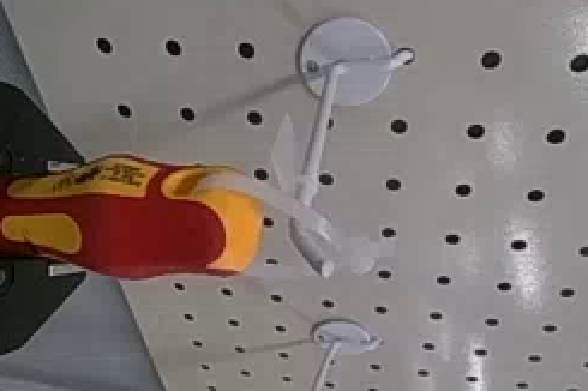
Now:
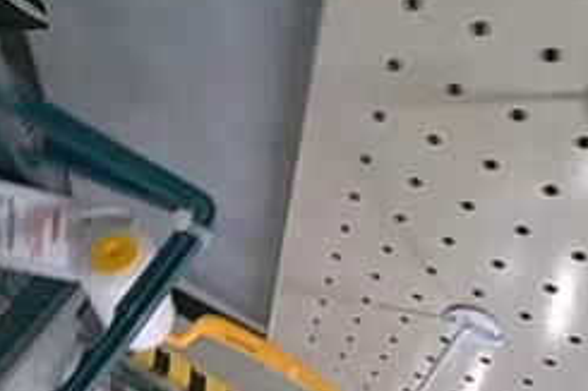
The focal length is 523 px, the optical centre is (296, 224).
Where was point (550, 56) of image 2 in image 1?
[248, 50]
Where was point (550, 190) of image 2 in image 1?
[325, 179]
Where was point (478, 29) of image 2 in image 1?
[174, 48]
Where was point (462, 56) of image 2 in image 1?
[174, 79]
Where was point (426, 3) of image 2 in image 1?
[113, 43]
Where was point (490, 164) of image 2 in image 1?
[259, 174]
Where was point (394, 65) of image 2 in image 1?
[125, 111]
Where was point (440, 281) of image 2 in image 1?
[290, 305]
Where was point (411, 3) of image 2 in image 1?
[104, 45]
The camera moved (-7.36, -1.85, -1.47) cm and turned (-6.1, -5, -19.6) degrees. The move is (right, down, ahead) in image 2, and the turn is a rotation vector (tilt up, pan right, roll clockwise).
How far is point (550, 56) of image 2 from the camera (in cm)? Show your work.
Match in image 1: (248, 50)
Lens distortion: small
Without the rotation = (248, 50) rotated by (6.1, 5, 19.6) degrees = (365, -12)
Disparity in x = 365 - 550 = -185 px
Pixels from centre = 365 - 296 = 69 px
Depth = (focal length * move right - pixels from centre * move ahead) / disparity = (523 * (-7.36) - 69 * (-1.47)) / (-185) = (-3849.28 - (-101.43)) / (-185) = -3747.85 / (-185) = 20.3 cm
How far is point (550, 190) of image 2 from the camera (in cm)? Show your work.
Match in image 1: (325, 179)
Lens distortion: small
Without the rotation = (325, 179) rotated by (6.1, 5, 19.6) degrees = (394, 143)
Disparity in x = 394 - 550 = -156 px
Pixels from centre = 394 - 296 = 98 px
Depth = (focal length * move right - pixels from centre * move ahead) / disparity = (523 * (-7.36) - 98 * (-1.47)) / (-156) = (-3849.28 - (-144.06)) / (-156) = -3705.22 / (-156) = 23.8 cm
